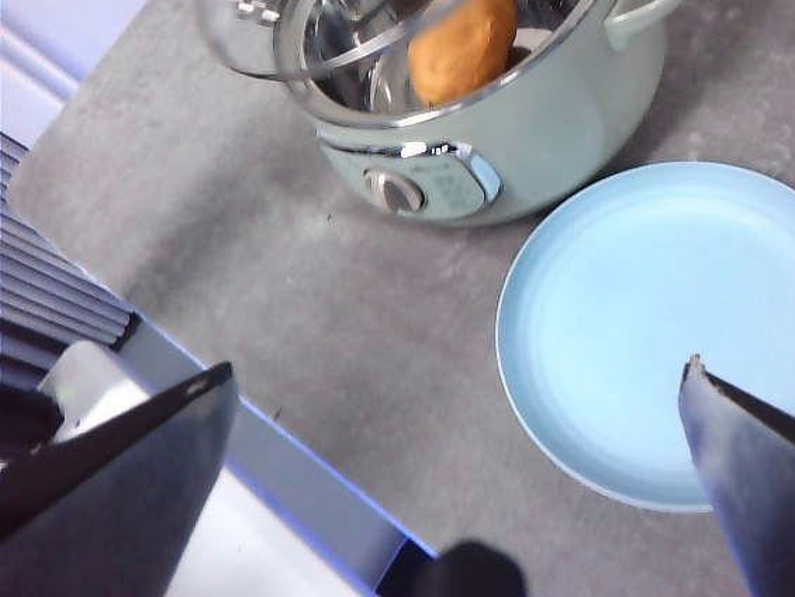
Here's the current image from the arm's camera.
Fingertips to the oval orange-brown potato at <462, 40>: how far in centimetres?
31.4 centimetres
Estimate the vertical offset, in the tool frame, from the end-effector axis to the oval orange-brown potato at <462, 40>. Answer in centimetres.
up 5.5 centimetres
